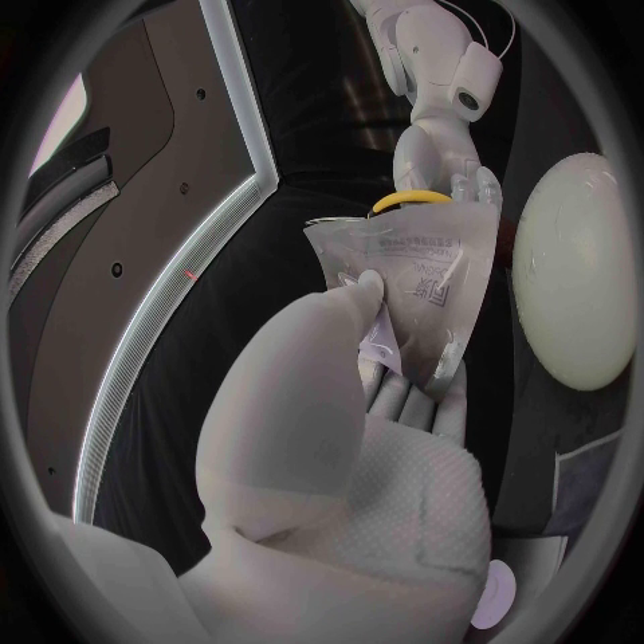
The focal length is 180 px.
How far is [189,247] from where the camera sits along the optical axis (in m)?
1.022

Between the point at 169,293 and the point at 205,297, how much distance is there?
314mm

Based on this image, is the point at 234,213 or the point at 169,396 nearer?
the point at 169,396

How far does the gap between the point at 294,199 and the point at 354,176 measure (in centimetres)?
48.7

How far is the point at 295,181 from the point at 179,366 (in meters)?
1.437

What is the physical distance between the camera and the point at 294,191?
4.501 feet

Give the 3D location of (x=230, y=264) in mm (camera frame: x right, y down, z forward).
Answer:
(-620, -309, 1095)

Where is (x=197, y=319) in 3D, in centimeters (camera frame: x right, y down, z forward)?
(-74.2, -1.4, 92.7)

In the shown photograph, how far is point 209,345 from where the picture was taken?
2.680ft

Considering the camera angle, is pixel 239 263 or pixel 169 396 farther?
pixel 239 263

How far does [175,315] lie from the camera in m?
1.002

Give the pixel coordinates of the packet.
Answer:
(403, 287)

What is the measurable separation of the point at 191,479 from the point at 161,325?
883mm

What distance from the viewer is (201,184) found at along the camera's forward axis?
96.1cm

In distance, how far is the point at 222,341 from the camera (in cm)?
81.1

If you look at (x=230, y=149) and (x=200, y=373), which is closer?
(x=200, y=373)

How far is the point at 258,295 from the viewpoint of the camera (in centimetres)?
89.7

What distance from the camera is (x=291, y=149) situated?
3.912 feet
